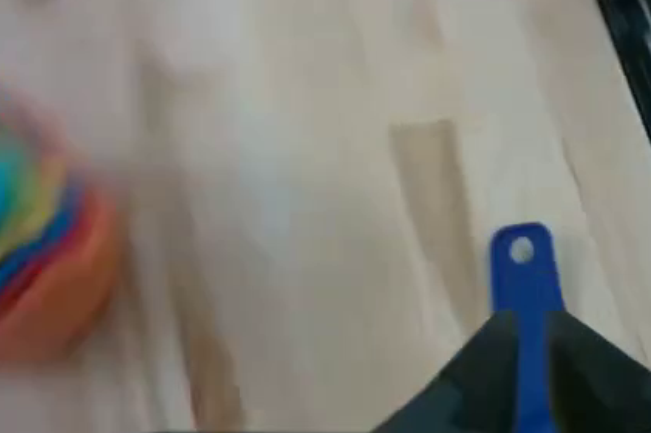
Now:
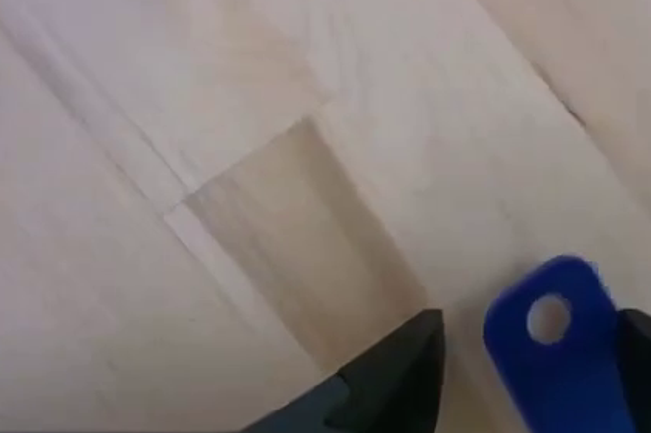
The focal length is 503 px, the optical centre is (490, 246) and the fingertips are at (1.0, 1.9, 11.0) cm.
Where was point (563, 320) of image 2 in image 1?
[528, 254]
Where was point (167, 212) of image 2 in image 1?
[379, 129]
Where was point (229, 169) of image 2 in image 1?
[411, 125]
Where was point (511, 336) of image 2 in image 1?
[501, 253]
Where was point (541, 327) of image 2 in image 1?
[517, 254]
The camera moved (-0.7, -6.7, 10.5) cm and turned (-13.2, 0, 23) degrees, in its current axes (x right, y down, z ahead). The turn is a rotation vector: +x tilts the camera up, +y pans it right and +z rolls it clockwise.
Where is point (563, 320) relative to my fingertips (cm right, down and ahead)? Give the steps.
Match in image 1: (528, 254)
Lens distortion: small
Corrected for the turn = (528, 254) rotated by (13.2, 0, -23) degrees = (506, 123)
Disparity in y = 123 - 320 = -197 px
Pixels from centre = 123 - 246 = -123 px
Depth = (focal length × move down - pixels from centre × move ahead) / disparity = (503 × (-6.7) - (-123) × 10.5) / (-197) = (-3370.1 - (-1291.5)) / (-197) = -2078.6 / (-197) = 10.6 cm
Right of the camera = (x - centre x) × depth / focal length = (563 - 490) × 10.6 / 503 = 1.5 cm
Down from the camera = (y - centre y) × depth / focal length = (320 - 246) × 10.6 / 503 = 1.6 cm
From the fingertips = (right, down, depth) - fingertips = (1.5, 1.6, 10.6) - (1.0, 1.9, 11.0) = (0.5, -0.3, -0.4) cm
Would the fingertips close on that exact spot? yes
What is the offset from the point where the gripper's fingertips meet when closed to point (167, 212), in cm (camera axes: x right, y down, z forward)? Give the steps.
Match in image 1: (379, 129)
Lens distortion: small
Corrected for the turn = (379, 129) rotated by (13.2, 0, -23) degrees = (307, 60)
Disparity in y = 60 - 212 = -152 px
Pixels from centre = 60 - 246 = -186 px
Depth = (focal length × move down - pixels from centre × move ahead) / disparity = (503 × (-6.7) - (-186) × 10.5) / (-152) = (-3370.1 - (-1953)) / (-152) = -1417.1 / (-152) = 9.3 cm
Right of the camera = (x - centre x) × depth / focal length = (167 - 490) × 9.3 / 503 = -6.0 cm
Down from the camera = (y - centre y) × depth / focal length = (212 - 246) × 9.3 / 503 = -0.6 cm
From the fingertips = (right, down, depth) - fingertips = (-6.0, -0.6, 9.3) - (1.0, 1.9, 11.0) = (-7.0, -2.5, -1.7) cm
Would the fingertips close on that exact spot? no
